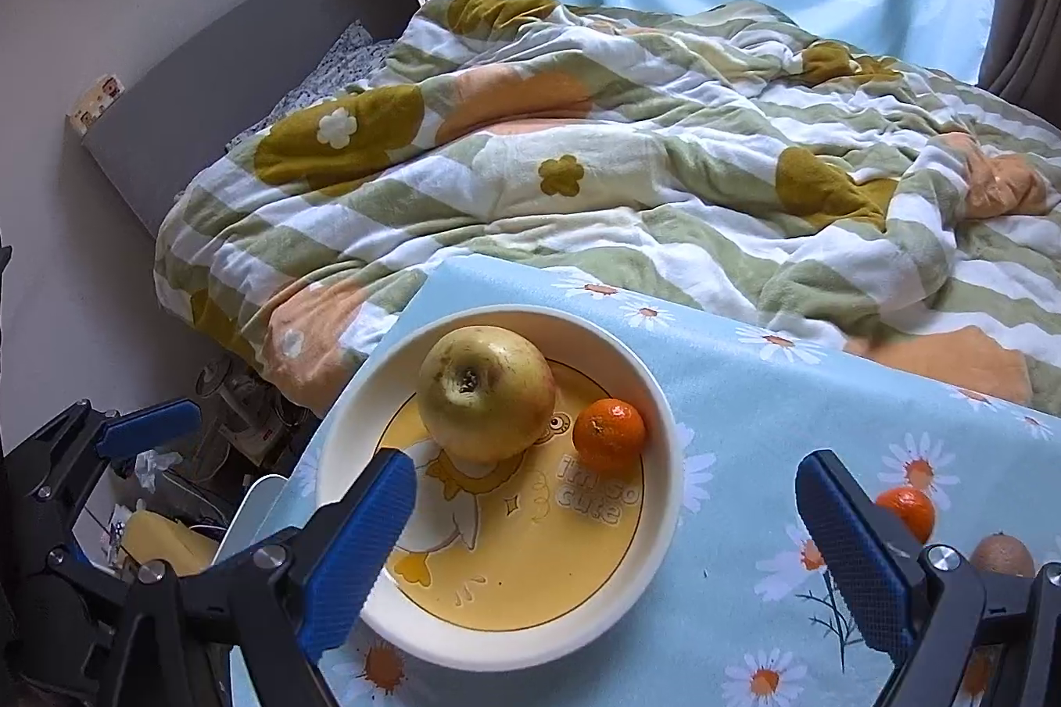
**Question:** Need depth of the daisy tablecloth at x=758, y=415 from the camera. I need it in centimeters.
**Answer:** Close to 25.9 centimeters.

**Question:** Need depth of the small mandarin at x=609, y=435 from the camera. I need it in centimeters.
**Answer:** Close to 22.5 centimeters.

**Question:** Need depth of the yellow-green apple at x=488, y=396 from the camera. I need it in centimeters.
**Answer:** Close to 21.7 centimeters.

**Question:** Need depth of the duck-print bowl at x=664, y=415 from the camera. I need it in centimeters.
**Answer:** Close to 22.8 centimeters.

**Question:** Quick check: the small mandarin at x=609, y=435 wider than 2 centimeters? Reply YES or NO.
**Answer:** YES.

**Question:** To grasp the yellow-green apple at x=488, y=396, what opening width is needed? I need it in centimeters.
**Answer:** Something like 7.1 centimeters.

